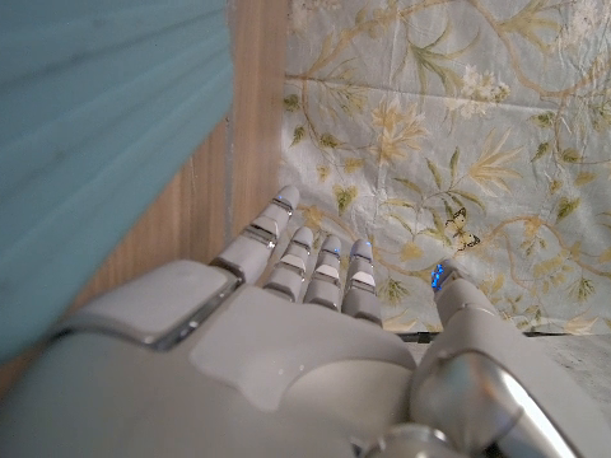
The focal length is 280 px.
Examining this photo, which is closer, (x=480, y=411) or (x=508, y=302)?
(x=480, y=411)

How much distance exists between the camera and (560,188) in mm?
479

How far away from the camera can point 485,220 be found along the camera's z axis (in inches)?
20.18

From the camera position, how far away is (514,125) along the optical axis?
1.486 feet

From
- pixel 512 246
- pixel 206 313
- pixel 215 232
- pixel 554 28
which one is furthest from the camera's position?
pixel 512 246

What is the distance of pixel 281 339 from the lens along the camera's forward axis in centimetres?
6.7

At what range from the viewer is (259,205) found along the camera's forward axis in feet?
1.233

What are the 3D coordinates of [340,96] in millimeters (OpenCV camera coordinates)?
(62, -206, 478)

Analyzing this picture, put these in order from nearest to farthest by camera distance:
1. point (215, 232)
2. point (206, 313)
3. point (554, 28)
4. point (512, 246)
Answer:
1. point (206, 313)
2. point (215, 232)
3. point (554, 28)
4. point (512, 246)

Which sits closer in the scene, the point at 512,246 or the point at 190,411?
the point at 190,411

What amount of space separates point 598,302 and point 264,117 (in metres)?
0.792

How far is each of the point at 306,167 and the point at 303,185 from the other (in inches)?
1.16

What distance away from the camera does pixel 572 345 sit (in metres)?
0.804

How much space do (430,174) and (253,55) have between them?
34.7 cm

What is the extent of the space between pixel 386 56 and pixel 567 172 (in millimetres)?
388

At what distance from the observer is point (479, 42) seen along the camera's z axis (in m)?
0.425

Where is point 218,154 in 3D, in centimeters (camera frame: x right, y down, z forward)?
(-6.5, -5.3, 23.1)

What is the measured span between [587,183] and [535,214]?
10.2 cm

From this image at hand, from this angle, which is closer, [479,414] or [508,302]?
[479,414]

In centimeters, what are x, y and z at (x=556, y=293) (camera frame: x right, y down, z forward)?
(55.4, 13.0, 54.9)

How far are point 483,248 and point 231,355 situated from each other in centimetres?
60.2

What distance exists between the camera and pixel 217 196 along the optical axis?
235 mm

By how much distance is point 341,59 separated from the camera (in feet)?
1.518
